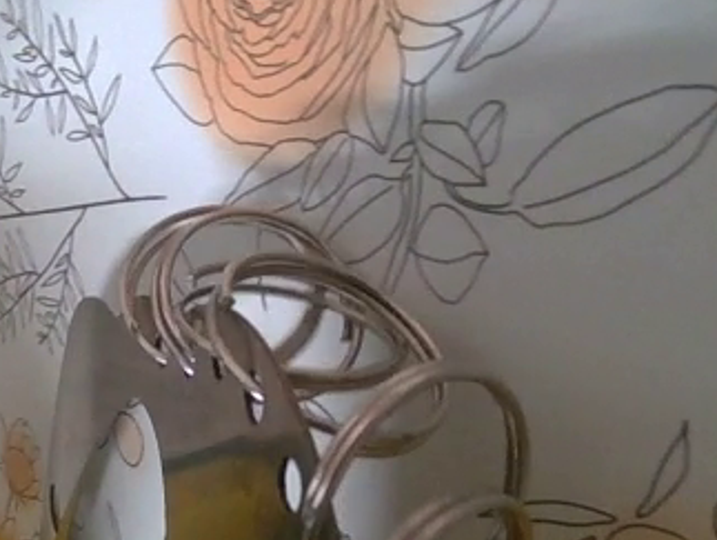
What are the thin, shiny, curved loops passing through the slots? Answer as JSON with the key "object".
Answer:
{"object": "metal rings"}
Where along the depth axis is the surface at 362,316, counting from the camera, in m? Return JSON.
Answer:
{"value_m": 0.098}
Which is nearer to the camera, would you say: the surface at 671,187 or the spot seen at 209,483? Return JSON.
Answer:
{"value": "surface at 671,187"}
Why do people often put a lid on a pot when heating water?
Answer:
A lid keeps heat in, so the water boils sooner.
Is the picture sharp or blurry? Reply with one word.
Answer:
Blurry
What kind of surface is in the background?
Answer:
It is a pale surface printed with outlined flowers and leaves.
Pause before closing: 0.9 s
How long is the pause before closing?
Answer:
0.9 seconds
